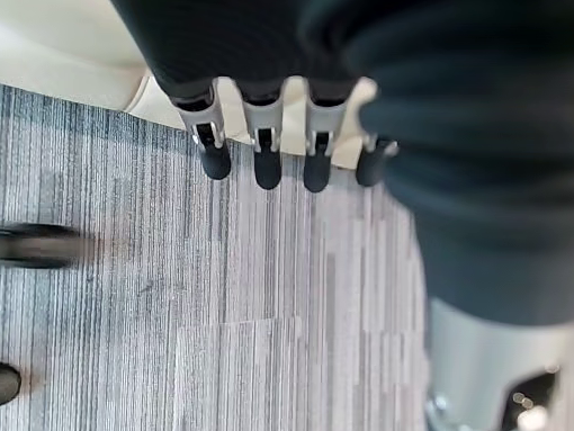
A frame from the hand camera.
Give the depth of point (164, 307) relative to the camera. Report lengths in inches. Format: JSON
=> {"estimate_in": 25.2}
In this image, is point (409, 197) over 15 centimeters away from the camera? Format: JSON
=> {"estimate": false}
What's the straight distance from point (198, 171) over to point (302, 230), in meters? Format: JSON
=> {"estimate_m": 0.246}
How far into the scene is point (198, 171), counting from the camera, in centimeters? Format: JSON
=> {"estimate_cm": 67.7}
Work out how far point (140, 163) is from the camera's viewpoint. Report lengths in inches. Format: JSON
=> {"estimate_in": 24.9}
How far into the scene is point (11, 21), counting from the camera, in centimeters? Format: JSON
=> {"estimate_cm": 31.2}
